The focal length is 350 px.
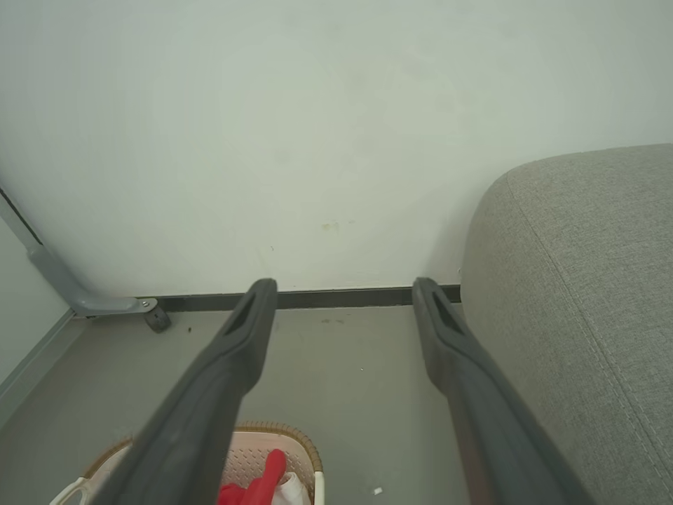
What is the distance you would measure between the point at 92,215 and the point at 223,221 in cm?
27.7

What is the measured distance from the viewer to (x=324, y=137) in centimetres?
54.5

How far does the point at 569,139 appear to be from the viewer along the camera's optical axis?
47.9 centimetres

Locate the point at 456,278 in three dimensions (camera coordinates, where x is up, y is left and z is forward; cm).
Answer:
(-5.2, -24.2, 67.1)

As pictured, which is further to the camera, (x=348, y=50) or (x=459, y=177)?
(x=459, y=177)

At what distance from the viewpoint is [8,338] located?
68.0 cm

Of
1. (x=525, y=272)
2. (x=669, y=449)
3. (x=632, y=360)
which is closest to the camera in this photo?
(x=669, y=449)

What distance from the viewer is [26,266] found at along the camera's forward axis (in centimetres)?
72.7

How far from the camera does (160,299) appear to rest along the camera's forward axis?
834mm

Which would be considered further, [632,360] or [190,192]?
[190,192]

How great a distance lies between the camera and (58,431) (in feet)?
2.044

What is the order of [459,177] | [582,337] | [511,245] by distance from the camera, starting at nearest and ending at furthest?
[582,337]
[511,245]
[459,177]

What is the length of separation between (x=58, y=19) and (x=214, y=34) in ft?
0.766

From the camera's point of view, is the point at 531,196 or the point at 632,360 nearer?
the point at 632,360

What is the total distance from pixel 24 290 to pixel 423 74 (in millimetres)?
870

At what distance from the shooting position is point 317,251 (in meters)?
0.682

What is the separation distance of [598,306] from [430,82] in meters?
0.368

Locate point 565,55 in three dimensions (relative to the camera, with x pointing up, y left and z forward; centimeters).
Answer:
(25.2, -29.1, 42.4)

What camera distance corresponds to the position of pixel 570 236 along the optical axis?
298 mm

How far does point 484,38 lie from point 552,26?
0.081 meters

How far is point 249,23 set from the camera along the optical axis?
1.551 feet

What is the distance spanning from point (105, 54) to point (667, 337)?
729 mm

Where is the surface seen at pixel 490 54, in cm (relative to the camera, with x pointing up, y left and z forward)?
(25.6, -19.9, 44.1)
